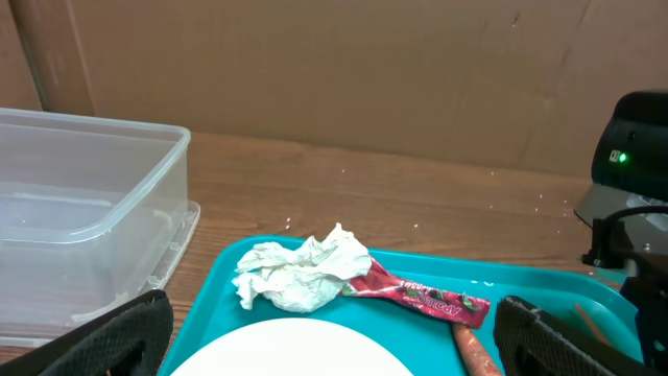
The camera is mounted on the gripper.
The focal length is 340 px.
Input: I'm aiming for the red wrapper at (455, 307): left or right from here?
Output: right
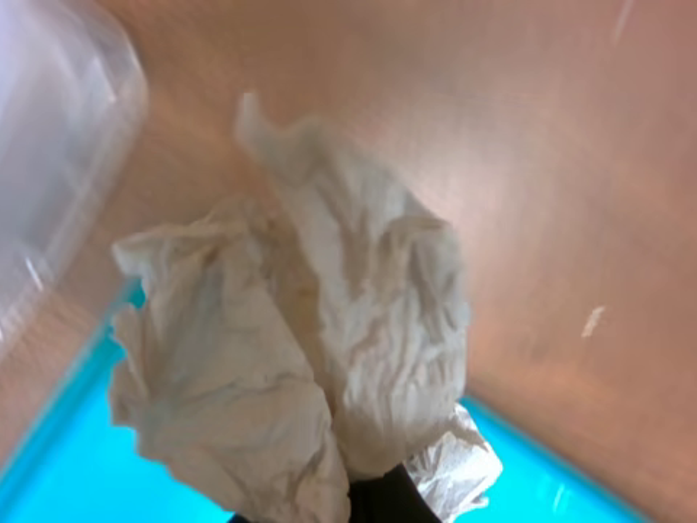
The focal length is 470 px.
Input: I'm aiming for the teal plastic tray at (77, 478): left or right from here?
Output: left
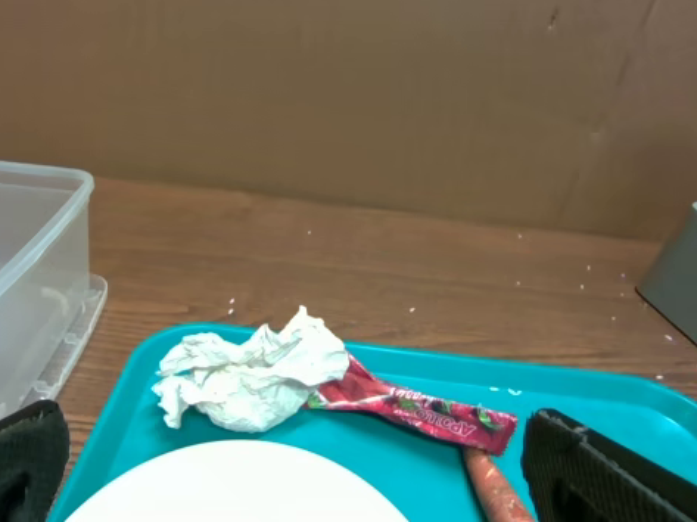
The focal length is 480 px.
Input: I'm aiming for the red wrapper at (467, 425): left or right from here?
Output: right
